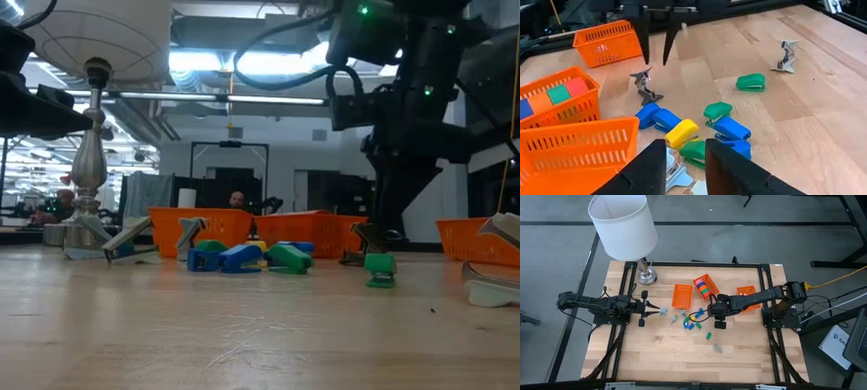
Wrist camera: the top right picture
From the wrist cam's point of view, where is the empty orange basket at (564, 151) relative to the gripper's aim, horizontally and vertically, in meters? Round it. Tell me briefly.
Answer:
Approximately 0.12 meters to the left and 0.11 meters down.
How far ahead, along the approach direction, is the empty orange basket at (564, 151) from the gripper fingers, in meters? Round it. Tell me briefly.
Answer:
Estimated 0.18 meters.
